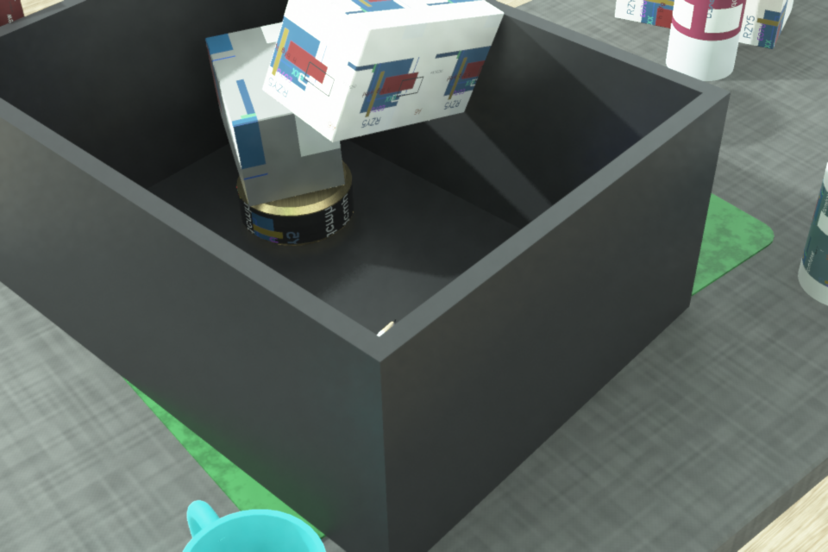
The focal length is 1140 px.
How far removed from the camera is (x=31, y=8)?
291.6cm

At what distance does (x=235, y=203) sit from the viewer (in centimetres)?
87.1

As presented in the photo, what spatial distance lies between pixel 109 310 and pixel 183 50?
250 mm

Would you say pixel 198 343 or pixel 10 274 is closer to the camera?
pixel 198 343

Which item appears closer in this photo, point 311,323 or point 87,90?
point 311,323

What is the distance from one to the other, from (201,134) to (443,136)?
200mm

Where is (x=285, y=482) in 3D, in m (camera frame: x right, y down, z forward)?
(-0.072, 0.116, 0.640)

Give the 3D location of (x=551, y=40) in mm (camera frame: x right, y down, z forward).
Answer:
(88, -151, 730)

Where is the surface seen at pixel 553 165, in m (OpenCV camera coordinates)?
(0.096, -0.077, 0.786)

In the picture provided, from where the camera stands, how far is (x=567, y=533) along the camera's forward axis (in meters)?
0.640

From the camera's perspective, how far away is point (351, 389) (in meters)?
0.533

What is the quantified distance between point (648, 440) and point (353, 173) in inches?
13.19

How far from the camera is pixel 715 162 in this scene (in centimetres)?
70.0

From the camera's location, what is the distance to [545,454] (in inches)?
26.92

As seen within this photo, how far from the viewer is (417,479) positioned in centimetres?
58.1

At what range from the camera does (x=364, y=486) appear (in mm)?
575

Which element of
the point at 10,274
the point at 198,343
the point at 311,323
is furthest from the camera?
the point at 10,274

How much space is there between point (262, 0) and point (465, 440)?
0.444 m

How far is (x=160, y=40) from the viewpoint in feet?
2.737

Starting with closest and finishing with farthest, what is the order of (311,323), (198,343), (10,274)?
(311,323)
(198,343)
(10,274)

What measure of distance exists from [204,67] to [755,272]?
17.31 inches

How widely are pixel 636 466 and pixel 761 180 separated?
319 mm
